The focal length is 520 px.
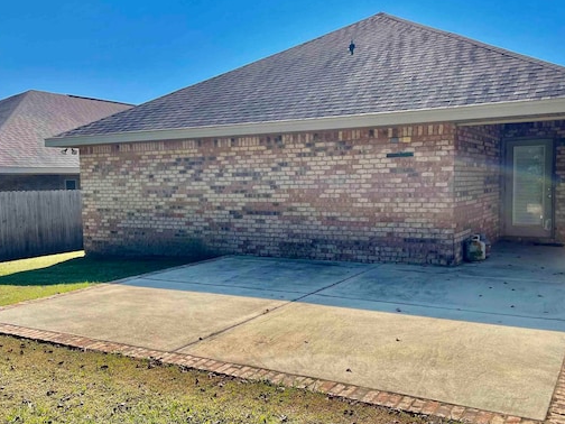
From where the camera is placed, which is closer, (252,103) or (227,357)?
(227,357)

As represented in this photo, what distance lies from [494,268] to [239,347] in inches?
208

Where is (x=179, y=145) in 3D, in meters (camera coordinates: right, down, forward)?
(-2.21, -1.44, 11.44)

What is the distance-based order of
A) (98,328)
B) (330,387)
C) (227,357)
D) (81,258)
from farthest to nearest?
(81,258), (98,328), (227,357), (330,387)

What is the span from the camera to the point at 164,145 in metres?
11.6

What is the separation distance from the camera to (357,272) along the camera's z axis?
8544mm

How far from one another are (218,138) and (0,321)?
5.80 m

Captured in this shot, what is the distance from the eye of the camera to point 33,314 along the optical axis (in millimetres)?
6450

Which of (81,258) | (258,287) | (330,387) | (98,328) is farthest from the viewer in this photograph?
(81,258)

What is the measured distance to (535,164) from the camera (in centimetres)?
1119

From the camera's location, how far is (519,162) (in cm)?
1130

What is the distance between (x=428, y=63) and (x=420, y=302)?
5667mm

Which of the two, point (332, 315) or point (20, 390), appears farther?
point (332, 315)

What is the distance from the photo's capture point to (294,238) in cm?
1022

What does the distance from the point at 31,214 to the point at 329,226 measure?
28.5 ft

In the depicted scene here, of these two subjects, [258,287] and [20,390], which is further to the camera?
[258,287]

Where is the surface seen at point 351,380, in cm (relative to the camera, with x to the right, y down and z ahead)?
(53, 130, 396)

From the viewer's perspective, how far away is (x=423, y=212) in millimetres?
8825

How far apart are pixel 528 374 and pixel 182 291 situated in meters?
4.96

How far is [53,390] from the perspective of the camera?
13.3ft

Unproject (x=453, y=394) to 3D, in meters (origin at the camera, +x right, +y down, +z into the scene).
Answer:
(1.22, 1.30, 3.63)

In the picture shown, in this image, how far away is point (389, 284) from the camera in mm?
7444

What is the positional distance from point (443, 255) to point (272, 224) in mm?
3422
